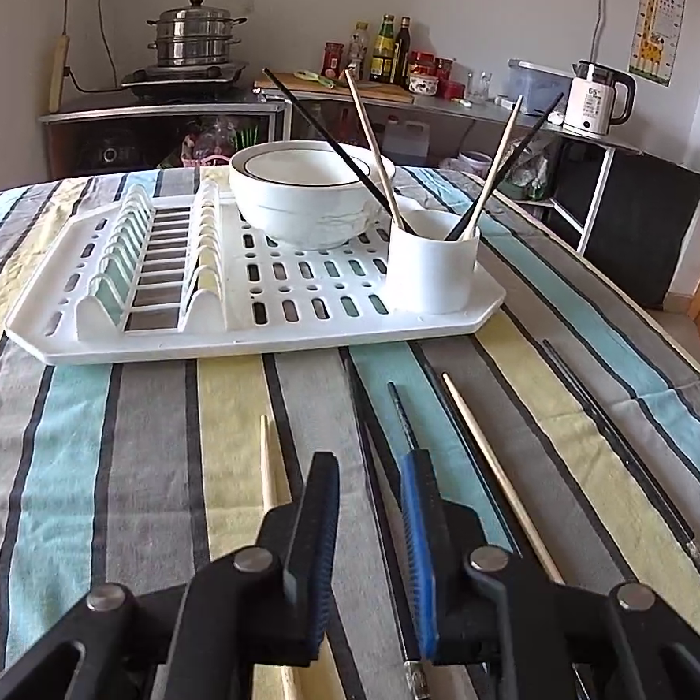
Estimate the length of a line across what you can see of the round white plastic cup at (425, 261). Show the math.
True size ~ 6.5 cm
Edges: (388, 257), (474, 268)
Size in the image = sqrt((474 - 388)**2 + (268 - 257)**2) = 87 px
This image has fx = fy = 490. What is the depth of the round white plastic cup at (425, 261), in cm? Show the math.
Depth = focal length * true size / size in the image = 490 * 6.5 / 87 = 36.6 cm
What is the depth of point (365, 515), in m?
0.227
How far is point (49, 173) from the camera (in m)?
1.170
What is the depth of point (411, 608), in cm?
18.8
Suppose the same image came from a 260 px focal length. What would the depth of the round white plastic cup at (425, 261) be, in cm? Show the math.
Depth = focal length * true size / size in the image = 260 * 6.5 / 87 = 19.4 cm
